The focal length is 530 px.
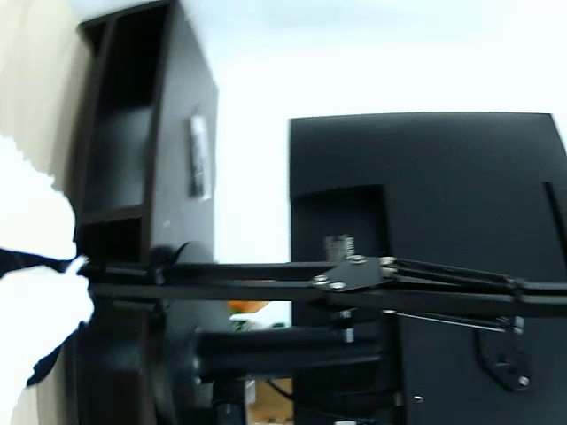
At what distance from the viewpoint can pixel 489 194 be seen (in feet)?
1.883

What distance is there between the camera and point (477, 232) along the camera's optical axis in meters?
0.557

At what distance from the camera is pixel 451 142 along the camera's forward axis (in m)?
0.605

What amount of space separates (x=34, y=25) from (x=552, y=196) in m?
0.567

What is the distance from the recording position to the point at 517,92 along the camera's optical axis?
2.480 feet

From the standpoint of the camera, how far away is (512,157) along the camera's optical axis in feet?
1.936

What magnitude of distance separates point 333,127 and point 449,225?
18.1 cm

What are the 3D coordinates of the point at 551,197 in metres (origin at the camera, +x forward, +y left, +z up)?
(0.563, -0.287, 0.032)

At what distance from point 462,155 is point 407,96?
196 millimetres

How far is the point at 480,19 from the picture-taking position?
0.592m

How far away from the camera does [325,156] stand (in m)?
0.612

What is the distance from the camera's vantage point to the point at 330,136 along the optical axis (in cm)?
62.1

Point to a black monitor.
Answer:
[425,257]

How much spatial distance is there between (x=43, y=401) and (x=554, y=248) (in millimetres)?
533

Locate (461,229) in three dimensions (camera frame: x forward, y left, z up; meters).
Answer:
(0.560, -0.167, -0.006)
